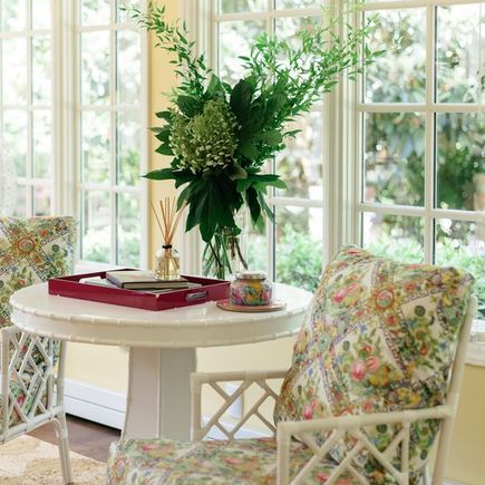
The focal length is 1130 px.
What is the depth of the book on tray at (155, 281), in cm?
317.0
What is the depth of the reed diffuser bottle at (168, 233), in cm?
327.5
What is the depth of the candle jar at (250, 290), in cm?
305.7
